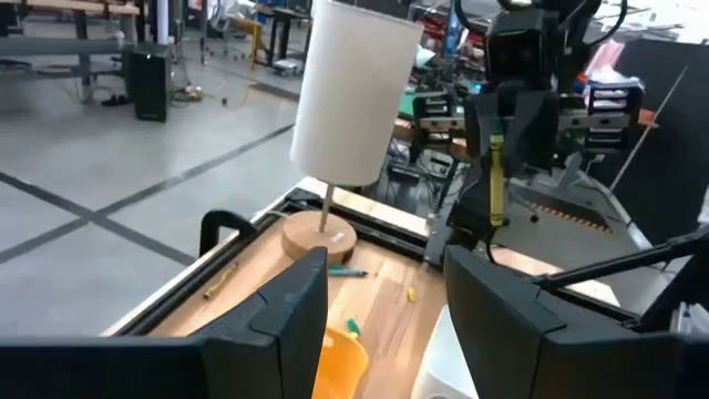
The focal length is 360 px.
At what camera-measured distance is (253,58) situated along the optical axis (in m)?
5.55

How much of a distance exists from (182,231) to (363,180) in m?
1.71

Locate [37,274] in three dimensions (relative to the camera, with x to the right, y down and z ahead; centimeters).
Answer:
(-135.1, 30.4, 150.0)

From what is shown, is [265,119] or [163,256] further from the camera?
[265,119]

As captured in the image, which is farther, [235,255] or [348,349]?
[235,255]

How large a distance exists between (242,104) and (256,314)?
14.614 ft

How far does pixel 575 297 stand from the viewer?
69.6cm

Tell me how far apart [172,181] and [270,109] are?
2084mm

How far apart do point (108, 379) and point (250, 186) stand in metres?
2.64

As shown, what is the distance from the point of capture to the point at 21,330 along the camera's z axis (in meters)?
1.27

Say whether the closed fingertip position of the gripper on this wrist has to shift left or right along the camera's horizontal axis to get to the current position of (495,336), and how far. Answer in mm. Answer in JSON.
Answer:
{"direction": "right", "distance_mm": 19}

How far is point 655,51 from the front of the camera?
351.6 centimetres

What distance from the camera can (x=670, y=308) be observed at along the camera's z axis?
0.60 m

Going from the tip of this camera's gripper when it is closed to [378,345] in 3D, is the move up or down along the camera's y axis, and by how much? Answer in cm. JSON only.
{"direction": "down", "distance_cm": 18.6}

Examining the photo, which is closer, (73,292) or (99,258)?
(73,292)

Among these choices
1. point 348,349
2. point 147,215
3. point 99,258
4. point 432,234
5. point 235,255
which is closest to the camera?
point 348,349

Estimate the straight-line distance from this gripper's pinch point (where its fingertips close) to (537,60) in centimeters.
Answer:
27.7

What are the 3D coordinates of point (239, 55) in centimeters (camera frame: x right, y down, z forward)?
(-194.4, -243.5, 594.1)

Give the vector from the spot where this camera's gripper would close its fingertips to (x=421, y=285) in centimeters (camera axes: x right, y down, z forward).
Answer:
(10.8, 13.2, 54.6)

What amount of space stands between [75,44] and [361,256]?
11.546 feet

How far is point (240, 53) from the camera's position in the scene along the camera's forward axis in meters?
5.98

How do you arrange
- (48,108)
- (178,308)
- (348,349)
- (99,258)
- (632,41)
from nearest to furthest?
(348,349) < (178,308) < (99,258) < (48,108) < (632,41)

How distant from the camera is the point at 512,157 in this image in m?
0.27

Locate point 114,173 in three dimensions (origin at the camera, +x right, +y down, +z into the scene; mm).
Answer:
(-1575, -188, 2315)

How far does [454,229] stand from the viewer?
2.319ft

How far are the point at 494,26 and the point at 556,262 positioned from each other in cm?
265.3

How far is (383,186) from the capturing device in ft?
8.94
